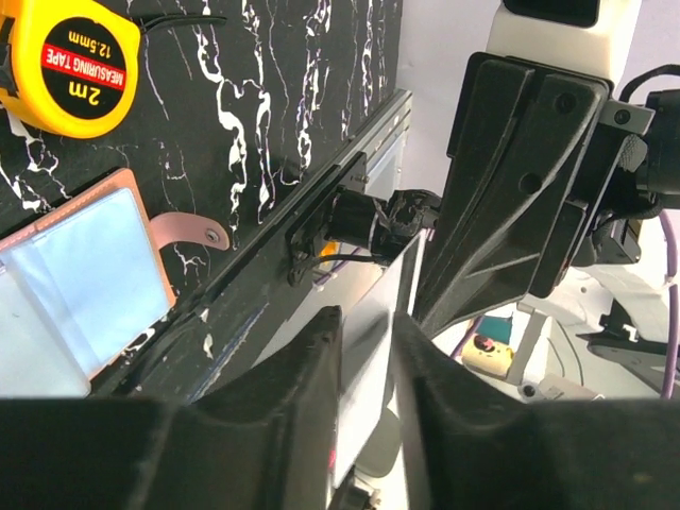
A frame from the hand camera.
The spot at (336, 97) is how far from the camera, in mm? The depth is 482 millimetres.
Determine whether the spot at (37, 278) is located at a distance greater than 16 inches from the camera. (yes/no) No.
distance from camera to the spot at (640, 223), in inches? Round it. Looks like 13 inches.
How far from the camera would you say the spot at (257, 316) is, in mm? It's 458 millimetres away.
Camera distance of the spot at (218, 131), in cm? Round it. Somewhere near 32 centimetres.
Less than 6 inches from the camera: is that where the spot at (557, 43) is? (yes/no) No.
